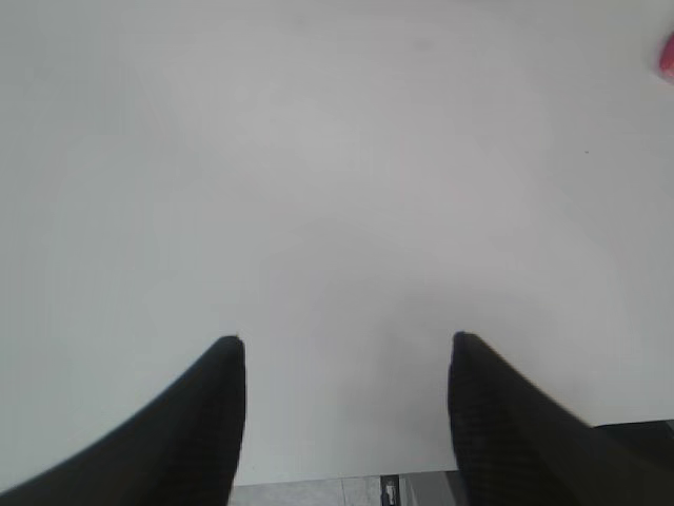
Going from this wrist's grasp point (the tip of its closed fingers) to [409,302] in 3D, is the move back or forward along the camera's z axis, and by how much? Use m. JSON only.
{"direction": "forward", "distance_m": 0.232}

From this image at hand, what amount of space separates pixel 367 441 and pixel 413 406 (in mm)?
41

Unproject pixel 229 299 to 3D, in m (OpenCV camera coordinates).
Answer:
(-0.075, 0.044, 0.360)

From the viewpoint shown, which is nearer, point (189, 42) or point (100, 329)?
point (189, 42)

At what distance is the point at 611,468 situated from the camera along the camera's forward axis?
68 millimetres

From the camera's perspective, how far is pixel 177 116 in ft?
1.143

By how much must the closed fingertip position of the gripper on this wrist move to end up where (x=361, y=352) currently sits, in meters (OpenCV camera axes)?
(0.014, 0.049, 0.238)

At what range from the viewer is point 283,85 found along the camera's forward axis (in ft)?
1.123

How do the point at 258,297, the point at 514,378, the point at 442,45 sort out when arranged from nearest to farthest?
1. the point at 514,378
2. the point at 442,45
3. the point at 258,297

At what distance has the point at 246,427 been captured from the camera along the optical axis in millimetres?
370

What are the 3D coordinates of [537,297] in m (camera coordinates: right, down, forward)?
(0.134, 0.041, 0.348)

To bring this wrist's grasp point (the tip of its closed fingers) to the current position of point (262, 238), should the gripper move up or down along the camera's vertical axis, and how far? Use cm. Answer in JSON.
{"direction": "up", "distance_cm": 3.0}

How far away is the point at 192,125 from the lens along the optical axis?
13.72 inches

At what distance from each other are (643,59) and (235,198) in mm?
277

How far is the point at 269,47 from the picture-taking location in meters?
0.340

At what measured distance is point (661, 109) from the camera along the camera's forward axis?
33.2 cm

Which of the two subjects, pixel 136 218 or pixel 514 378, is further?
pixel 136 218

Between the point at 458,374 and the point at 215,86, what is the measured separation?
0.945 ft

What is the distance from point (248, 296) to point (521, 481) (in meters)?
0.295

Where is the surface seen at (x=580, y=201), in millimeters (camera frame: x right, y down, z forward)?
(158, -22, 340)

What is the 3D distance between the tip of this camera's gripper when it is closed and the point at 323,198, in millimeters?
235

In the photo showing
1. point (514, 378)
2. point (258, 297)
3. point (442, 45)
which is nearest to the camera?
point (514, 378)

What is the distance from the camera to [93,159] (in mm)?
354

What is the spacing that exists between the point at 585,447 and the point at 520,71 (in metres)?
0.304

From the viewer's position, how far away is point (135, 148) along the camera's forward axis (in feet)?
1.155

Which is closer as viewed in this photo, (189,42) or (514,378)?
(514,378)

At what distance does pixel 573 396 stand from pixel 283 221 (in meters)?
0.229
